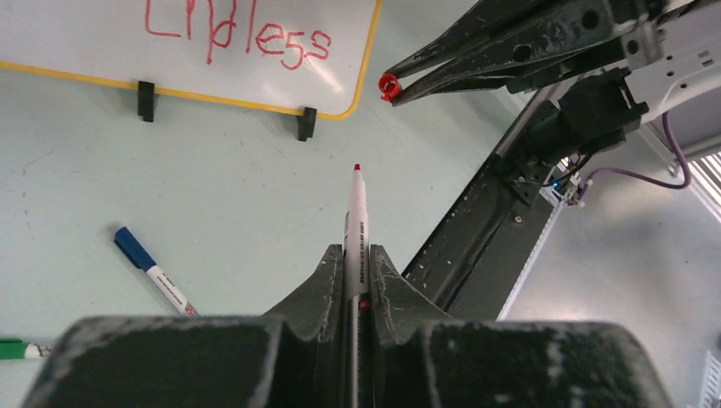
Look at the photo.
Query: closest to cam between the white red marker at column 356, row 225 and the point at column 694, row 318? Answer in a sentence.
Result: When the white red marker at column 356, row 225 and the point at column 694, row 318 are compared by distance to the camera, the closer is the white red marker at column 356, row 225.
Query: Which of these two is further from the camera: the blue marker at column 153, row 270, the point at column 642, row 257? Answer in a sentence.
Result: Of the blue marker at column 153, row 270 and the point at column 642, row 257, the more distant from the viewpoint is the point at column 642, row 257.
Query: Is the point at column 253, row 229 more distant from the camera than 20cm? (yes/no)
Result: Yes.
